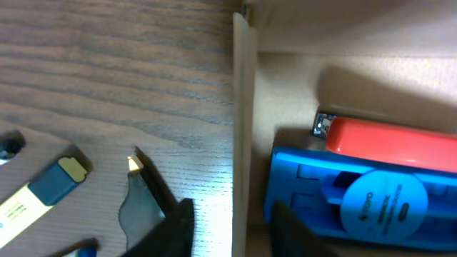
1. Along the gripper's pointing direction, how far is the fingertip plane from the box at pixel (350, 57) (m)? Leave out the unit.
0.087
2. In the wrist cam, what up/down offset separates the end effector's pointing axis from the box at pixel (350, 57) (m)? Leave out the unit. Use signs: + is up.
0.048
3. What lateral correction lines the TCP up with the blue package at pixel (364, 200) (m)? Leave out the unit. Positive means right.
0.084
4. Would you say the box at pixel (350, 57) is left or right of the gripper?
right
